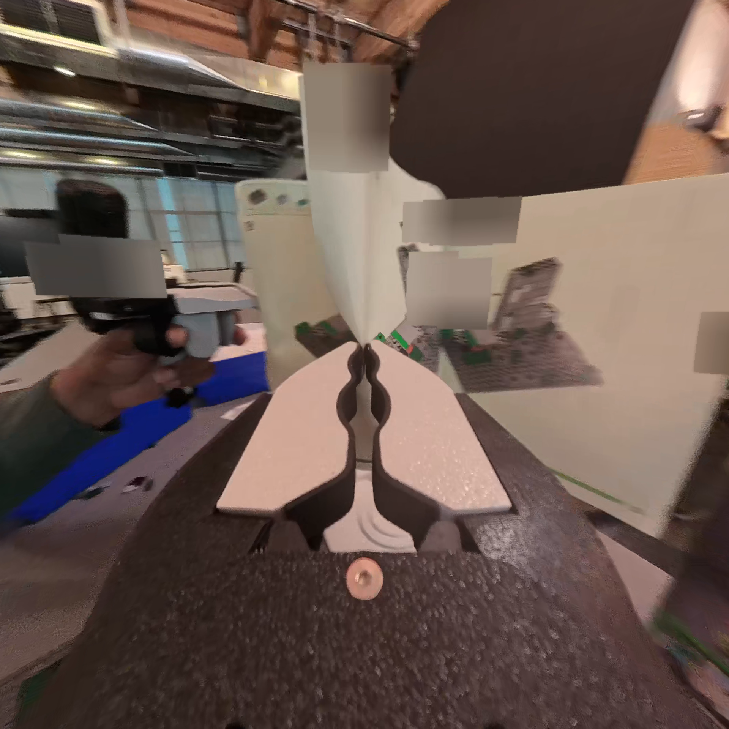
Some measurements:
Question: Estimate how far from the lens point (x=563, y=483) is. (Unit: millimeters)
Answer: 170 millimeters.

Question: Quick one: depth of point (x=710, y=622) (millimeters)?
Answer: 191 millimeters.

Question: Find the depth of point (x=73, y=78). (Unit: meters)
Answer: 3.929 meters.

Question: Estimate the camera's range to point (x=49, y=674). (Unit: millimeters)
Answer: 236 millimeters.

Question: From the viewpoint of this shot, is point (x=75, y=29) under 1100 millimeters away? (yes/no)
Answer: No.

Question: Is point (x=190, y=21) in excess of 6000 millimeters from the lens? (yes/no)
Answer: No.

